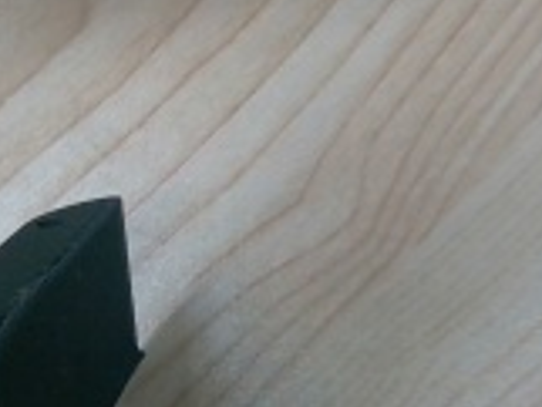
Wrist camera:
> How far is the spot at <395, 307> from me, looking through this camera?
10.5 centimetres
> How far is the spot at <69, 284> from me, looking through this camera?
7.8 centimetres
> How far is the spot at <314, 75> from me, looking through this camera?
12.7 centimetres
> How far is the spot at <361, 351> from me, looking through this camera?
10.3 centimetres
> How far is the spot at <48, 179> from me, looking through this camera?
12.3 centimetres
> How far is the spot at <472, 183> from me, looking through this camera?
11.3 centimetres
